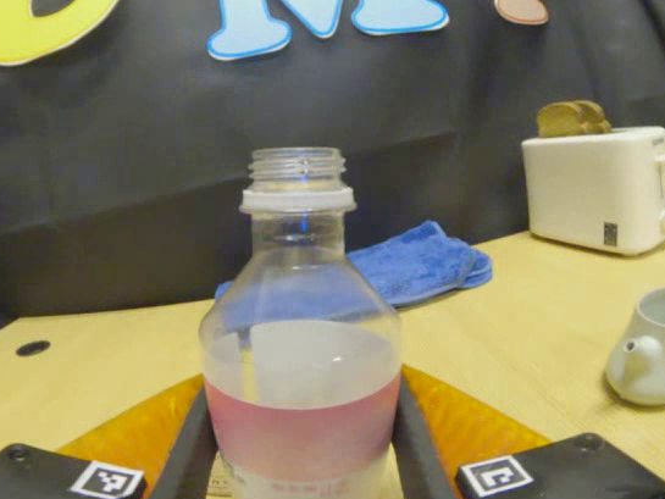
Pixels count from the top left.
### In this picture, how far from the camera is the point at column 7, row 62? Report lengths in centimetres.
Somewhere near 41.0 centimetres.

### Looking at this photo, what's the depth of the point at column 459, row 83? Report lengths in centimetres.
Roughly 51.2 centimetres.

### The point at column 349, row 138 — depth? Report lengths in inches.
The point at column 349, row 138 sits about 20.3 inches away.

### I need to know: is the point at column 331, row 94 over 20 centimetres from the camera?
Yes.

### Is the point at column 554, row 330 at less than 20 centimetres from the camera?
No.

